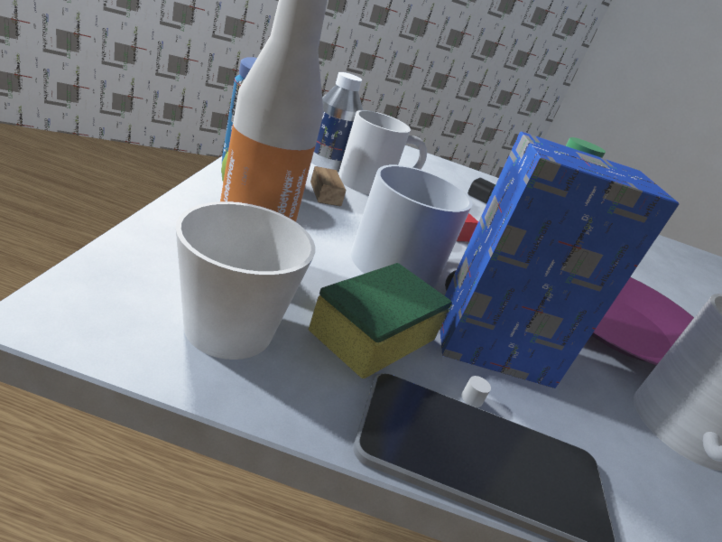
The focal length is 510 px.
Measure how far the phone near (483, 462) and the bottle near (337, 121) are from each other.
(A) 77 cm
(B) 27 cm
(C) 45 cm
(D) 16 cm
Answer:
(C)
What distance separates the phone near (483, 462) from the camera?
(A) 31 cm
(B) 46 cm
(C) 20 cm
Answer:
(A)
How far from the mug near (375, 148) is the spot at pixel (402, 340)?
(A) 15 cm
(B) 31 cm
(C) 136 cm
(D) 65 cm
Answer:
(B)
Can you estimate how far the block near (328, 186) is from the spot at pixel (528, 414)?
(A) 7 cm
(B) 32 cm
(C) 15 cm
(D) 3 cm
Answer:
(B)
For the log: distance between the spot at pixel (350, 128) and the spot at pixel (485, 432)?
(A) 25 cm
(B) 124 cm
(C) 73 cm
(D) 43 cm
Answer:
(D)
